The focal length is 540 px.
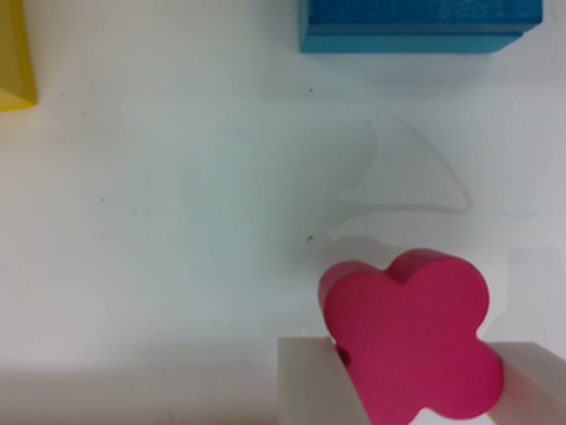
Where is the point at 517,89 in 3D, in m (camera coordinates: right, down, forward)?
(0.076, -0.040, 0.179)

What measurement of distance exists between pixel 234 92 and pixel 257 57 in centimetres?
1.3

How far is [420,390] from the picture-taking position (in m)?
0.124

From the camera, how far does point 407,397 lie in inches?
4.88

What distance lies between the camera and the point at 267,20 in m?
0.173

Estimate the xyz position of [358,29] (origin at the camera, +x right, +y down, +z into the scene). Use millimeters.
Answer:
(20, -50, 151)

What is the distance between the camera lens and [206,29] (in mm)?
171

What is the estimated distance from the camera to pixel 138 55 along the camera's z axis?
17.0cm

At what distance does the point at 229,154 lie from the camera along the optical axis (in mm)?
172

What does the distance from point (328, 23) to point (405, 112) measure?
4.5 centimetres

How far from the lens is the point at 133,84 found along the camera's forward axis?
17.0 centimetres

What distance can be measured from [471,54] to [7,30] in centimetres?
14.0

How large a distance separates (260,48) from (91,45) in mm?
52

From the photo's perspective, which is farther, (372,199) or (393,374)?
(372,199)

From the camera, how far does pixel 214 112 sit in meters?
0.172

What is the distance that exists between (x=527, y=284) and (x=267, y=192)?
0.299 feet

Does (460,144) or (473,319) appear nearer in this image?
(473,319)

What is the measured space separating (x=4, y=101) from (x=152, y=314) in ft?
0.248

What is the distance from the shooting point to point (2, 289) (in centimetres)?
16.8

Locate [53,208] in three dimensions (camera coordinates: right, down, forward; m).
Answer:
(-0.071, -0.001, 0.169)

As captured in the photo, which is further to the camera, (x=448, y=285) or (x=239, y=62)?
(x=239, y=62)
